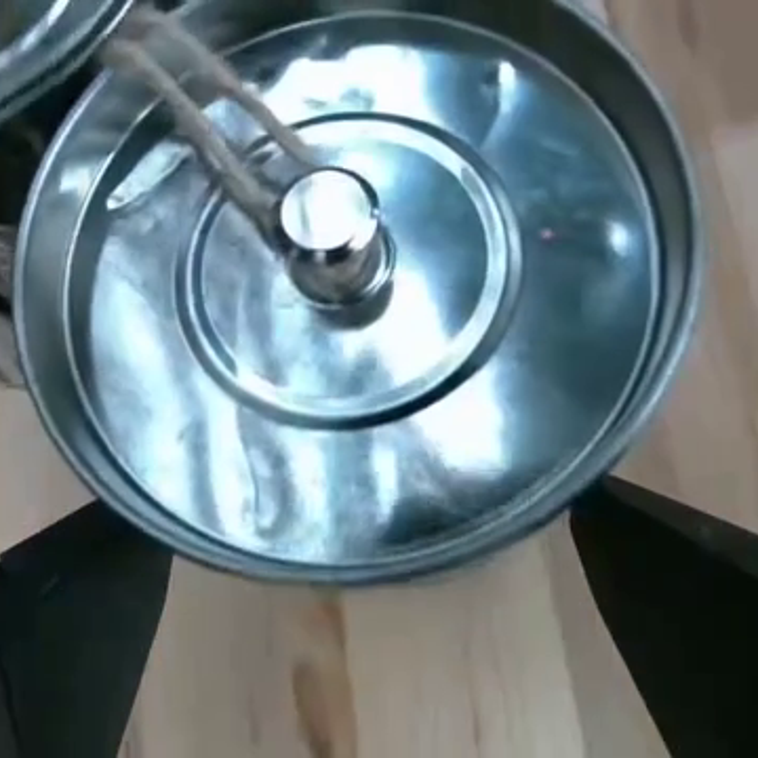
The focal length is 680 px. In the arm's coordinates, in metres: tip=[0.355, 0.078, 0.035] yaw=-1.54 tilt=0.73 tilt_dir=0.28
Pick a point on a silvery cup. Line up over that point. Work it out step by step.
Silvery cup: at (342, 285)
Where the gripper would land: (390, 497)
Offset right in the picture ≈ -0.001 m
Offset up in the picture ≈ 0.023 m
Picture right, in the arm's axes = (cos(yaw), sin(yaw)) = (cos(-1.54), sin(-1.54)) = (0.031, -1.000)
Picture up, in the arm's axes = (-sin(yaw), cos(yaw)) = (1.000, 0.031)
Move = offset right × picture right + offset up × picture up = -0.001 × (0.031, -1.000) + 0.023 × (1.000, 0.031) = (0.023, 0.002) m
New position = tip + move = (0.355, 0.078) + (0.023, 0.002) = (0.378, 0.080) m
Length of the move = √(0.023² + 0.002²) = 0.023 m
Lined up already (within 0.02 m)? 0.023 ≥ 0.02, so no
